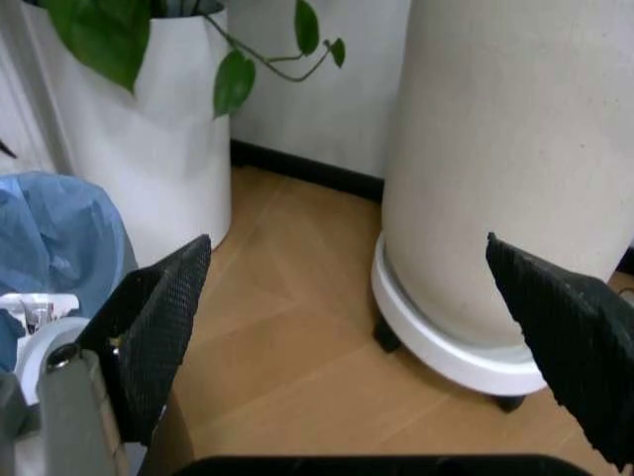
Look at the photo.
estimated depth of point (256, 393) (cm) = 57.2
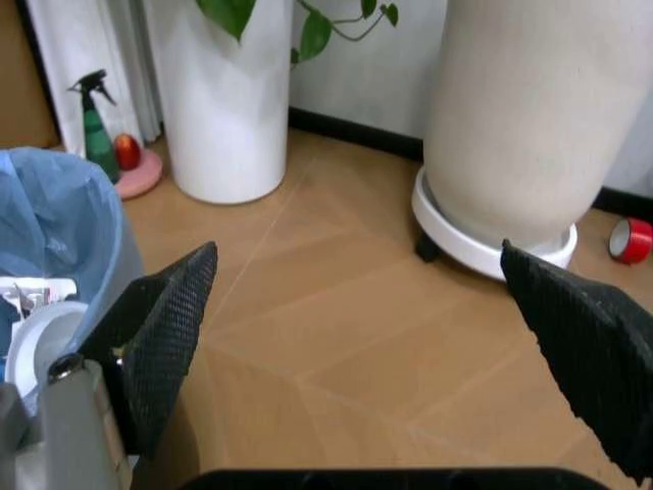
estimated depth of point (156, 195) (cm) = 91.7
